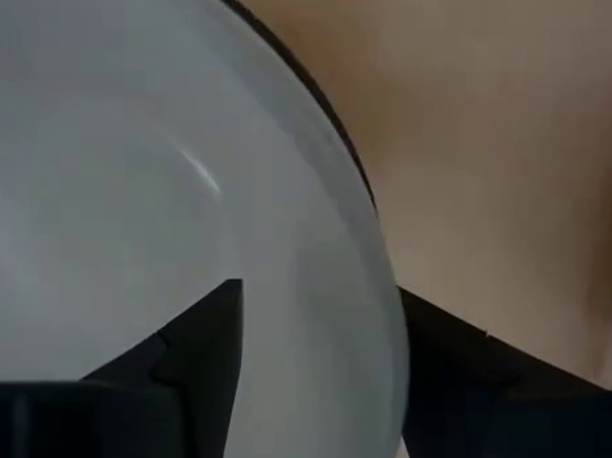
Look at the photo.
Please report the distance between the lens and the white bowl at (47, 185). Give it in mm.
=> Its depth is about 159 millimetres.
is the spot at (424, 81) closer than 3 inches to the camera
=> Nope.
